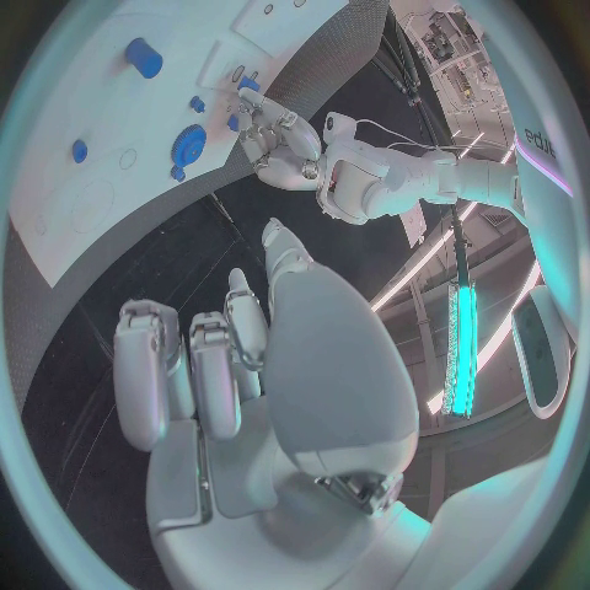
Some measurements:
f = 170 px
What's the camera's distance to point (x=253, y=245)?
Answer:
1.046 m
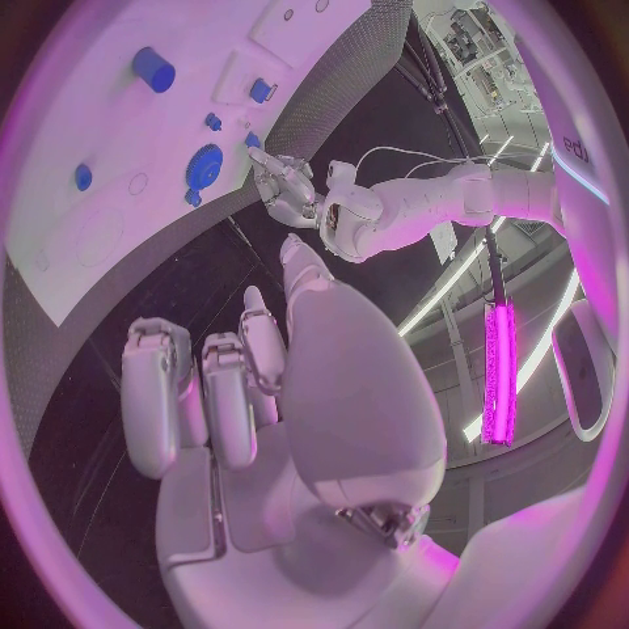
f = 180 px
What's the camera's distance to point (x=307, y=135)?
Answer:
0.423 m
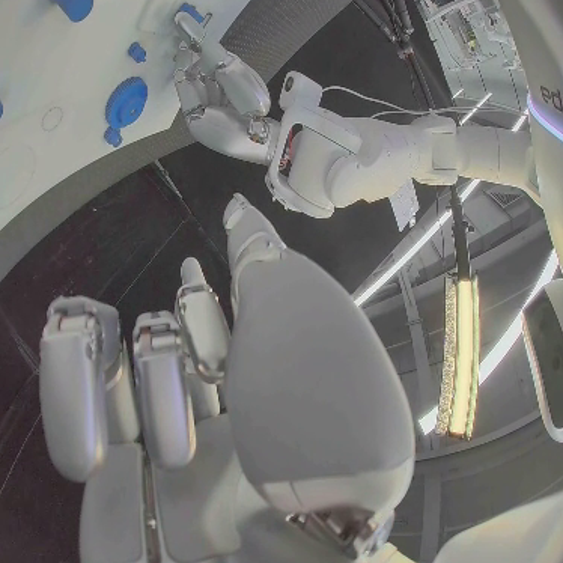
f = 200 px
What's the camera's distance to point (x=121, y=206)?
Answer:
0.652 m
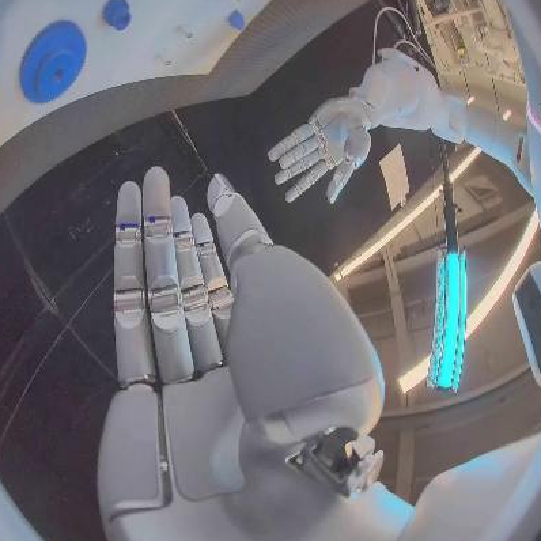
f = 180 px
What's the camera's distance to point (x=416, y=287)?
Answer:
2.426 m
